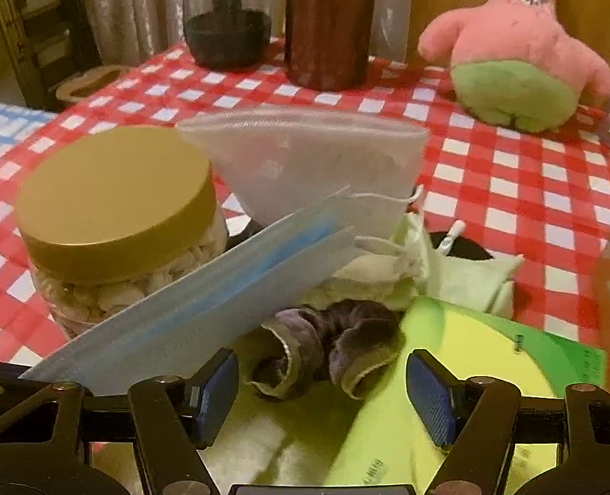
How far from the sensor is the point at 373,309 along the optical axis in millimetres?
191

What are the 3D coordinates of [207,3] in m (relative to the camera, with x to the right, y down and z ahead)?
(-0.138, -0.338, 0.570)

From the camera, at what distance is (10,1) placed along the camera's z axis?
1546 millimetres

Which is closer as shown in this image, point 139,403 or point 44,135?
point 139,403

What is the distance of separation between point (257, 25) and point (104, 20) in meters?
1.774

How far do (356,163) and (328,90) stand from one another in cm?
41.3

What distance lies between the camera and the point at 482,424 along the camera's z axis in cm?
8.1

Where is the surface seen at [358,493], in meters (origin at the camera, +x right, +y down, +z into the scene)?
(0.008, 0.036, 0.061)

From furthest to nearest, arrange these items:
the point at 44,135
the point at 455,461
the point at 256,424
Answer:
1. the point at 44,135
2. the point at 256,424
3. the point at 455,461

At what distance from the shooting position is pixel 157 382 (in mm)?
101

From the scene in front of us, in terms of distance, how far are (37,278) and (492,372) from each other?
0.667 feet

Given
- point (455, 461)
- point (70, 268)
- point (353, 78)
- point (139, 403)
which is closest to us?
point (455, 461)

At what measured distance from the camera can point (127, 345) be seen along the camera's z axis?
163 millimetres

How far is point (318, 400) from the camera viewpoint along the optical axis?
8.30 inches

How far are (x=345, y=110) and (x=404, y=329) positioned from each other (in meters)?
0.385

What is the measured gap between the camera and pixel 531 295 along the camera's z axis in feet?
1.010

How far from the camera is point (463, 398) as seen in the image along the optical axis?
0.330 feet

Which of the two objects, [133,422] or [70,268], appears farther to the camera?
[70,268]

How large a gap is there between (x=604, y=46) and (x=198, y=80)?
563mm

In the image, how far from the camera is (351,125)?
0.172m

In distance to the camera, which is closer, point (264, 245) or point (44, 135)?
point (264, 245)

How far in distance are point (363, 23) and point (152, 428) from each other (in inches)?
21.75

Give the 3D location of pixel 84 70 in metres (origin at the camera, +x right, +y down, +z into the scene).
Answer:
(-1.134, -0.899, 2.056)
